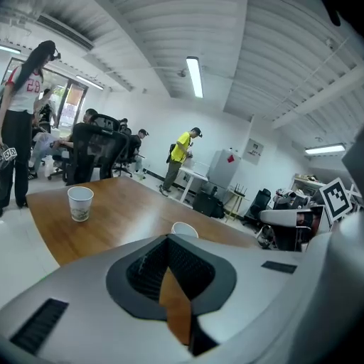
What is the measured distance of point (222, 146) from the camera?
2963 millimetres

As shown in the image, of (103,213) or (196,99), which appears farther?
(196,99)

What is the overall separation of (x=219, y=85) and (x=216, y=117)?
991mm

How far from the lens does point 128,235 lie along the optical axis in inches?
11.45

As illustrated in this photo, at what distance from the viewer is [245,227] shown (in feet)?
8.65

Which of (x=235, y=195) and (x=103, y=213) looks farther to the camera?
(x=235, y=195)

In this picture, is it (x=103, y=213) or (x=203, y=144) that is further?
(x=203, y=144)

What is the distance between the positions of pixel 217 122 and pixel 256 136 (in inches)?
47.45

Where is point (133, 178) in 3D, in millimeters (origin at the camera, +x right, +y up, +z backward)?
(-1265, 101, -2650)

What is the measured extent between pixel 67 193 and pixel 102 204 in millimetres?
156

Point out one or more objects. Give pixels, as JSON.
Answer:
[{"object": "ribbed white ceiling", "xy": [263, 42]}]

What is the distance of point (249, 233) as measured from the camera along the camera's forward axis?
236.4 cm

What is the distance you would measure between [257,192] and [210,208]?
1.68 m

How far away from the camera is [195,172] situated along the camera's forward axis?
7.713 ft

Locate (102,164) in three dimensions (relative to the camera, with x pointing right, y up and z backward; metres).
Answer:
(-0.756, 0.174, -0.854)

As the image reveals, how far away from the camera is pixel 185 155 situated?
2443mm

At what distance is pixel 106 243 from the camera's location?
0.22 metres

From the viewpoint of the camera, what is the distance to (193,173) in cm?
219.4
